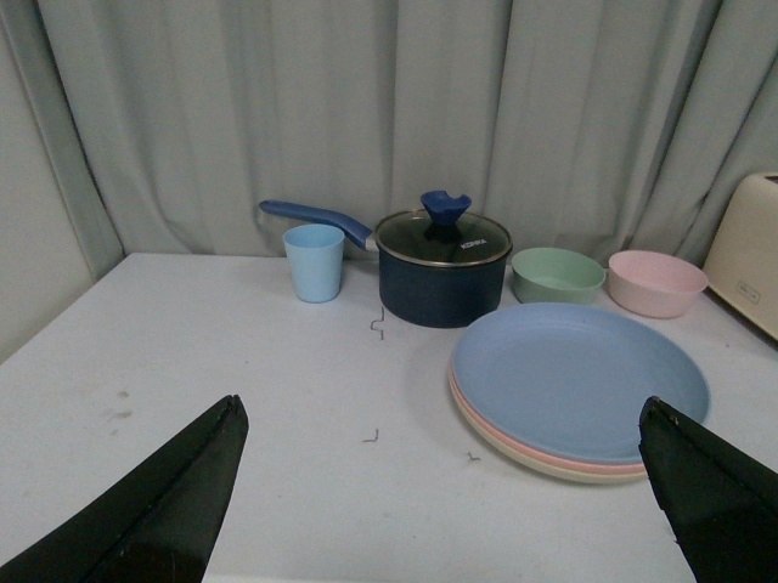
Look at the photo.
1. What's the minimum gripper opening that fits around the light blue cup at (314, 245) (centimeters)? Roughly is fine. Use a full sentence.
Measured across, the light blue cup at (314, 245) comes to 6 cm.
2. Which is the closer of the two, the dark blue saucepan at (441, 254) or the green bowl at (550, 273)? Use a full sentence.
Comparing the dark blue saucepan at (441, 254) and the green bowl at (550, 273), the smaller distance from the camera belongs to the dark blue saucepan.
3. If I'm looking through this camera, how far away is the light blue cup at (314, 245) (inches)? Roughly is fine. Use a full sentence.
The distance from the camera to the light blue cup at (314, 245) is 25 in.
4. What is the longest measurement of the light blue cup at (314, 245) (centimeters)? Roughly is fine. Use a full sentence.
The estimate for the length of the light blue cup at (314, 245) is 10 cm.
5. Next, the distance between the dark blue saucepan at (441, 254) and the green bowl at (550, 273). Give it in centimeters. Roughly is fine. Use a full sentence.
The green bowl at (550, 273) lies at a distance from the dark blue saucepan at (441, 254) of about 21 cm.
